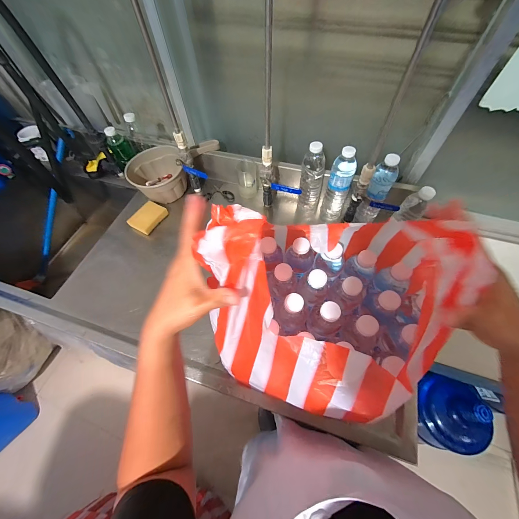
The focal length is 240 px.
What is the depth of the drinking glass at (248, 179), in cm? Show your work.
Edges: (245, 159), (249, 198)
True size ≈ 12.4 cm
Size in pixels = sqrt((249 - 245)^2 + (198 - 159)^2) = 39 px
Depth = focal length * true size / size in pixels = 240 * 12.4 / 39 = 76.3 cm
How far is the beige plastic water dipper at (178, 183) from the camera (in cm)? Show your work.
Edges: (125, 178), (218, 142)
True size ≈ 32.6 cm
Size in pixels = sqrt((218 - 125)^2 + (178 - 142)^2) = 100 px
Depth = focal length * true size / size in pixels = 240 * 32.6 / 100 = 78.2 cm
